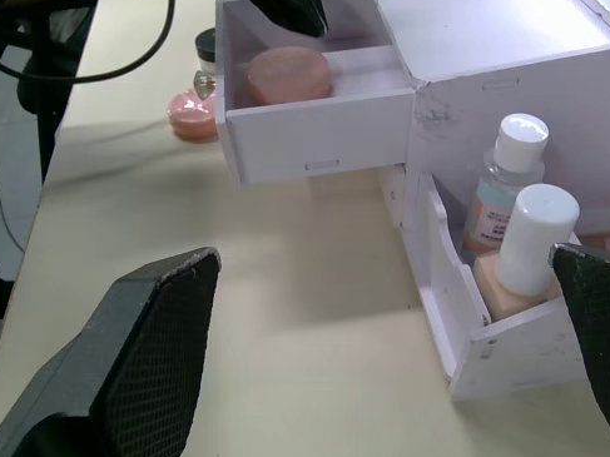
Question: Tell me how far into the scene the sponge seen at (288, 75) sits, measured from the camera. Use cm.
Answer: 31.4 cm.

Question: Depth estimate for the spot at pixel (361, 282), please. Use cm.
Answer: 30.7 cm.

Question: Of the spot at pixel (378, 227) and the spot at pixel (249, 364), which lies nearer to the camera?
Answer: The spot at pixel (249, 364).

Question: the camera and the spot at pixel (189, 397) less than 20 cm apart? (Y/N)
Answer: Y.

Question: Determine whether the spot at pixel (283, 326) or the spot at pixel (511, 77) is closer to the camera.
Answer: The spot at pixel (511, 77).

